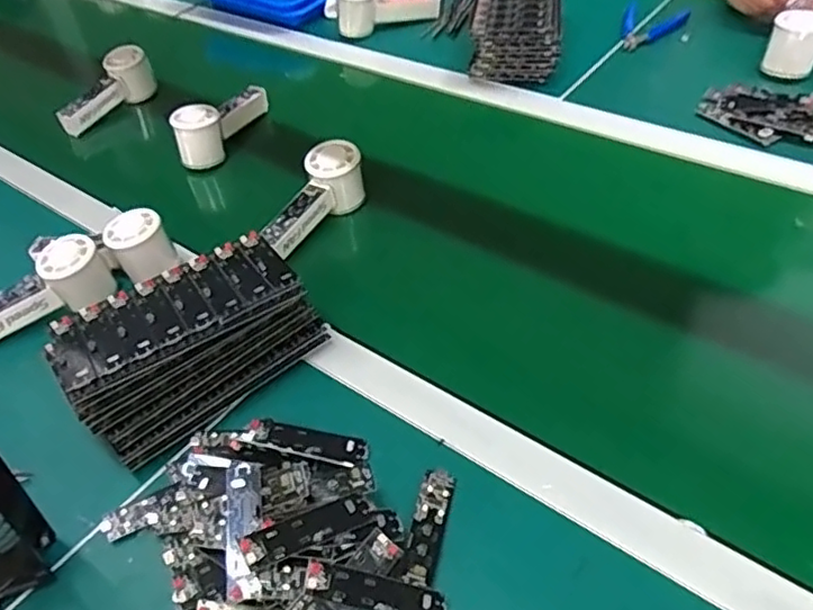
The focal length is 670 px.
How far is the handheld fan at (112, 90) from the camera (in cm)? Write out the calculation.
Edges: (55, 114), (150, 63)
Physical span ≈ 14.8 cm
Span in pixels = √((150 − 55)² + (114 − 63)²) = 108 px
Distance = focal length × physical span / span in pixels = 670 × 14.8 / 108 = 91.8 cm
